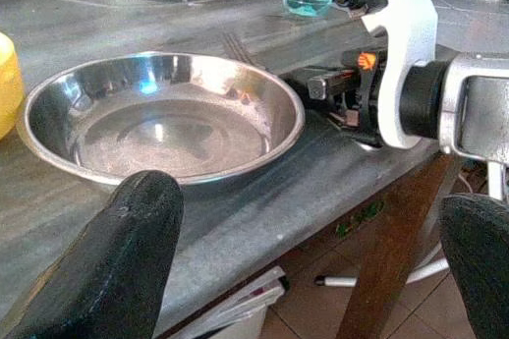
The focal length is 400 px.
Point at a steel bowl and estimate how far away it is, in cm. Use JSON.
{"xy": [164, 122], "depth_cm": 26.8}
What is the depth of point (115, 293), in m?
0.06
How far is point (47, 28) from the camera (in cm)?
40.0
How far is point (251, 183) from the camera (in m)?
0.23
